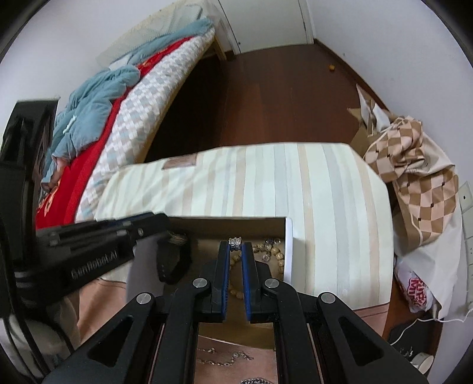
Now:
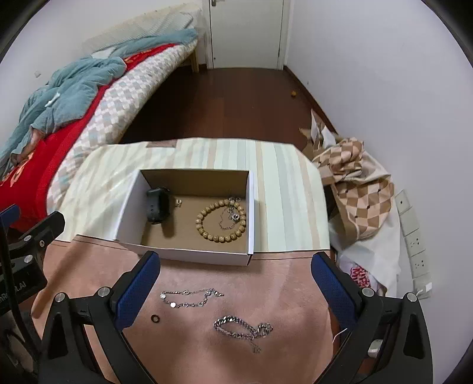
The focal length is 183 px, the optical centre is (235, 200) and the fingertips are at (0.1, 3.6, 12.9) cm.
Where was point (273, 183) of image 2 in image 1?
[326, 212]
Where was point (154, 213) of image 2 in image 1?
[166, 273]
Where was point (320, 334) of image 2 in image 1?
out of view
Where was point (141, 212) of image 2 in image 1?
[153, 267]
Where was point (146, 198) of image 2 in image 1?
[158, 250]
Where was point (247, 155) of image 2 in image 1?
[288, 168]
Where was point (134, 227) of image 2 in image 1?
[149, 284]
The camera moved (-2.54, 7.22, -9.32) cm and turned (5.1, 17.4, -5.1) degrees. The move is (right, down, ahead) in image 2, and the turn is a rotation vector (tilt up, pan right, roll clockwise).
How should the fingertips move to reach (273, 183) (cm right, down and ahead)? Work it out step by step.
Same point in image 1: (326, 212)
Lens distortion: small
Without the rotation = (326, 212) rotated by (-5.1, -17.4, 5.1) degrees = (263, 232)
Disparity in y = 232 - 183 = 49 px
Pixels from centre = 232 - 200 = 32 px
Depth = (focal length * move down - pixels from centre * move ahead) / disparity = (183 * 7.22 - 32 * (-9.32)) / 49 = (1321.26 - (-298.24)) / 49 = 1619.5 / 49 = 33.1 cm
Right of the camera ≈ 7.1 cm
Down from the camera ≈ -3.2 cm
Offset = (right, down, depth) - fingertips = (7.1, -3.2, 33.1) - (0.1, 3.6, 12.9) = (7.0, -6.8, 20.2) cm
Would the fingertips close on that exact spot? no
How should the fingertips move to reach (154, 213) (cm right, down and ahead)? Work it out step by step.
Same point in image 1: (166, 273)
Lens distortion: too large to triangulate
Depth by eye ≈ 23.9 cm
Right of the camera ≈ -11.3 cm
Down from the camera ≈ 1.8 cm
Offset = (right, down, depth) - fingertips = (-11.3, 1.8, 23.9) - (0.1, 3.6, 12.9) = (-11.4, -1.8, 11.0) cm
Would the fingertips close on that exact spot? no
